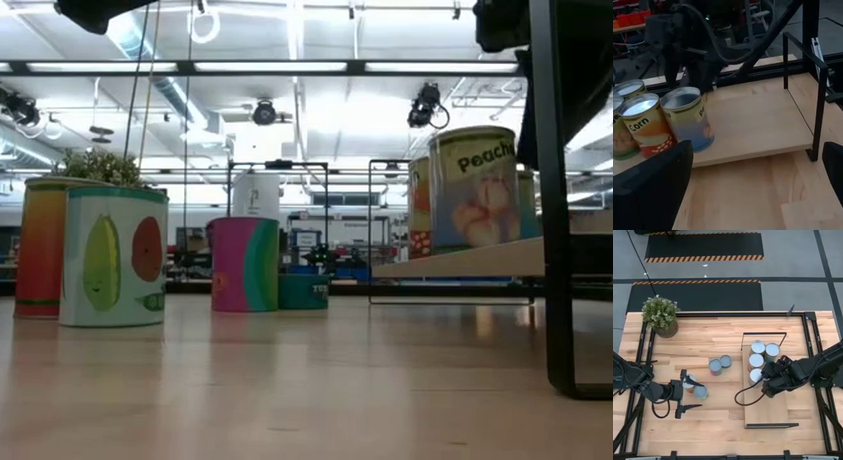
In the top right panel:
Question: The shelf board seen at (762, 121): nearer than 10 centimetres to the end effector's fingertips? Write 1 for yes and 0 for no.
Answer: 0

